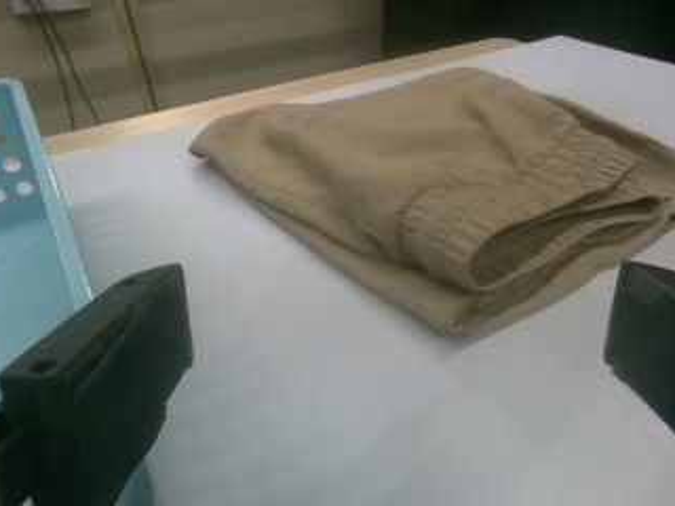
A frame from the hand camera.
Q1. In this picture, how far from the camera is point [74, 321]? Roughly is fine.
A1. 7 centimeters.

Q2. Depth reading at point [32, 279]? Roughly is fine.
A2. 25 centimeters.

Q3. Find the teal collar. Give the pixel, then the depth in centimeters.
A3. Not in this picture.

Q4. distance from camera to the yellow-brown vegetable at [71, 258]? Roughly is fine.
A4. Yellow-brown vegetable not visible.

